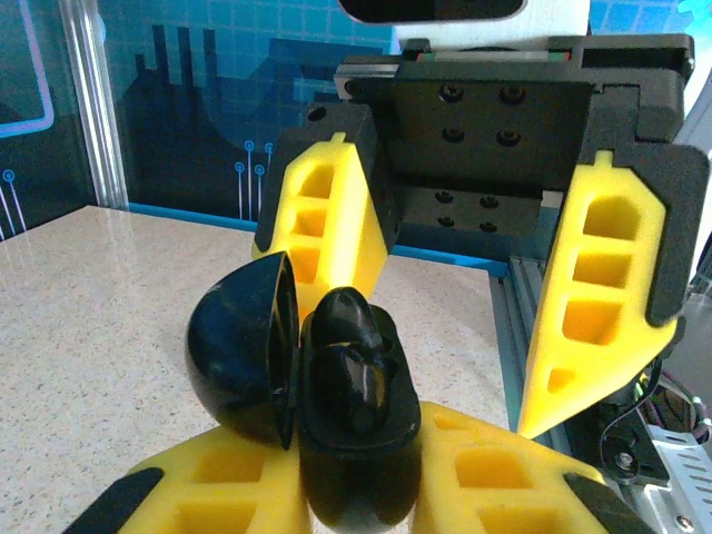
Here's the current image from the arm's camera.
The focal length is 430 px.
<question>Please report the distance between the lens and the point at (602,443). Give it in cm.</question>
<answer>35.3 cm</answer>
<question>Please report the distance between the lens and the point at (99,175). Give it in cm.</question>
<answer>76.8 cm</answer>
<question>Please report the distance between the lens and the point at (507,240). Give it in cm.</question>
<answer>70.1 cm</answer>
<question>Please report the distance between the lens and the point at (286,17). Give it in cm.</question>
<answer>63.0 cm</answer>
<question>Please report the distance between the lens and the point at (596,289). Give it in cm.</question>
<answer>9.2 cm</answer>
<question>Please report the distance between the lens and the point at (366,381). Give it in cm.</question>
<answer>6.6 cm</answer>
